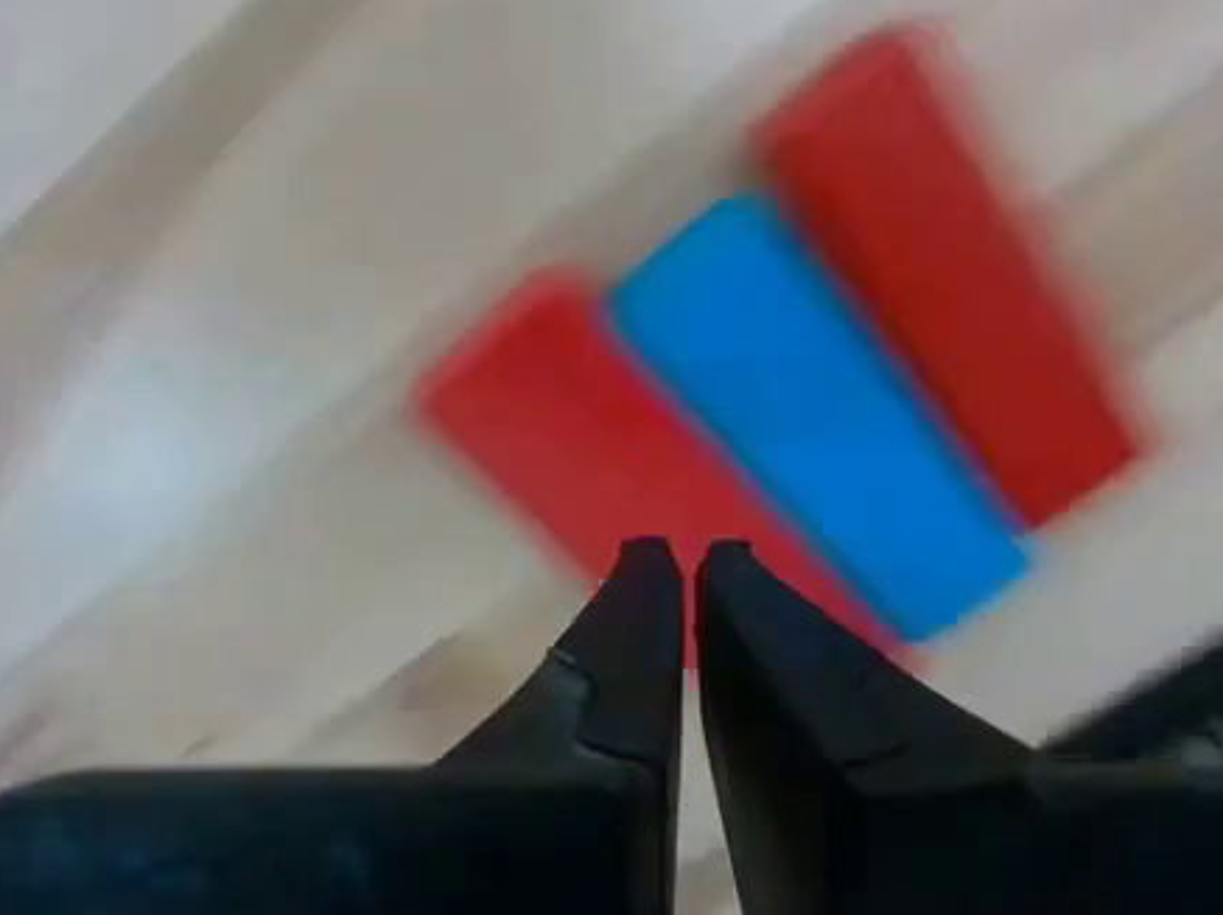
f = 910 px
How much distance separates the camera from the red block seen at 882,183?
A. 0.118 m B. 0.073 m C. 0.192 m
A
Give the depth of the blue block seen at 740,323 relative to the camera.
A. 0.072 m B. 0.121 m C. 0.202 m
B
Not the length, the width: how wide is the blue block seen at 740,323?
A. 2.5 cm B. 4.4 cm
A
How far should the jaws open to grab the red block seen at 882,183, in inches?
0.9 in.
